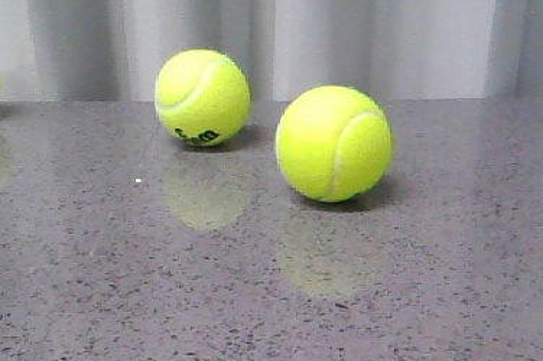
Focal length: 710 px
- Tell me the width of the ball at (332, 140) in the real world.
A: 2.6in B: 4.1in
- A
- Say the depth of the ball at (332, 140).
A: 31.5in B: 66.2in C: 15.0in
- C
